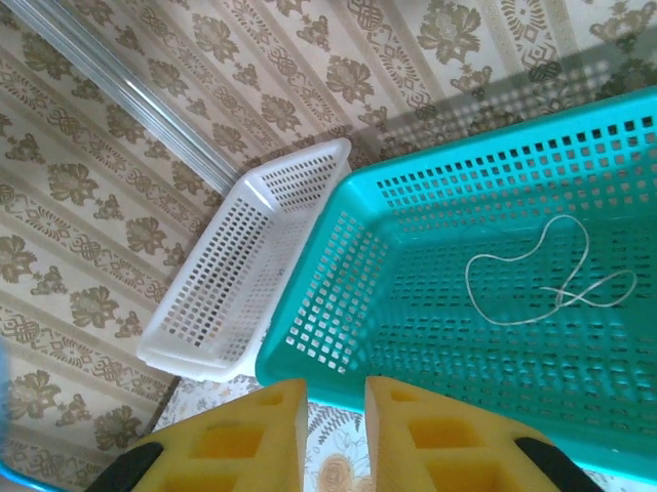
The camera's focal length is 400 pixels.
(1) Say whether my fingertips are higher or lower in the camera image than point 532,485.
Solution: Higher.
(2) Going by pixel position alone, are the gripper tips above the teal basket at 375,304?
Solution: No.
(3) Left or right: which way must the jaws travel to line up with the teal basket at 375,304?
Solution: Right.
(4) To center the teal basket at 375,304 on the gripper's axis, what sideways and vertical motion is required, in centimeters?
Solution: 5.1 centimeters right and 18.3 centimeters down.
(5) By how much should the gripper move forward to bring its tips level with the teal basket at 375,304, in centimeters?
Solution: ~31.7 centimeters.
